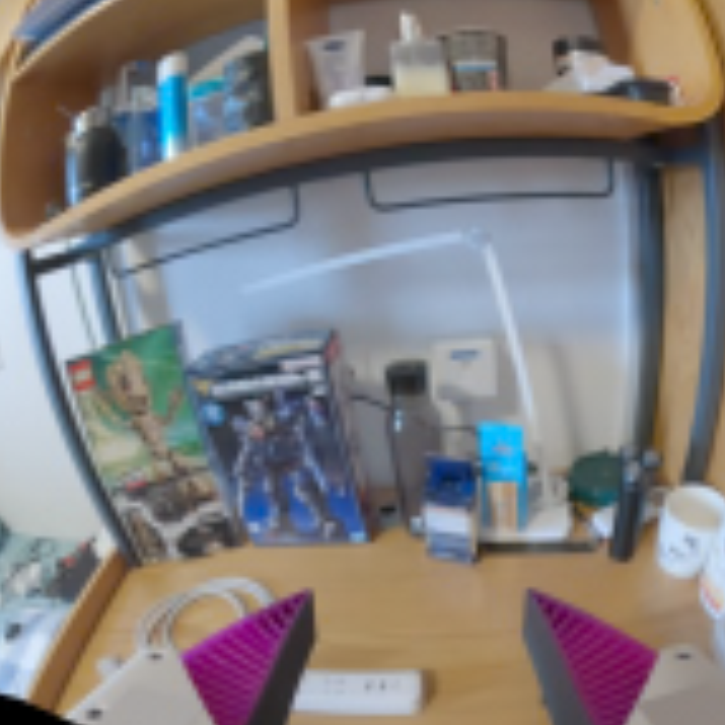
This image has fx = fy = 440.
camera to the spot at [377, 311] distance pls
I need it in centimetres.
68.2 cm
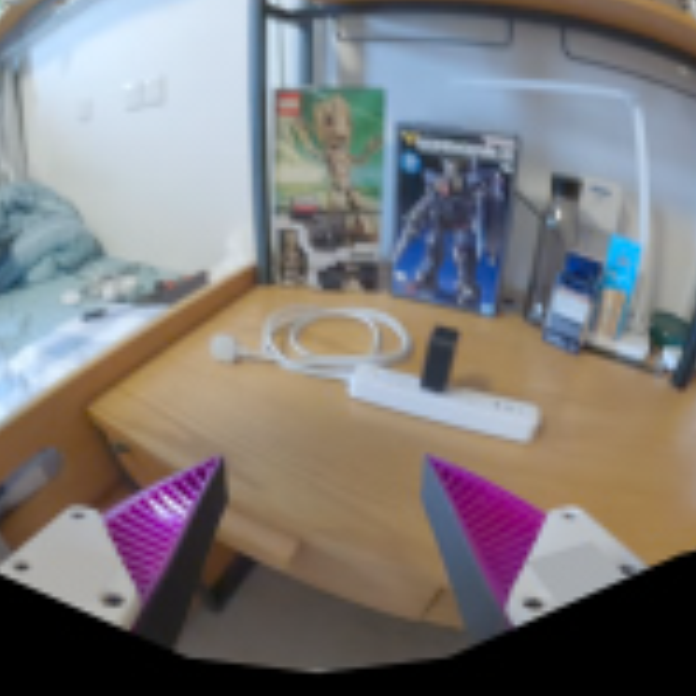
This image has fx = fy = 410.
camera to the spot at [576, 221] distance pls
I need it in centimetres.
54.9 cm
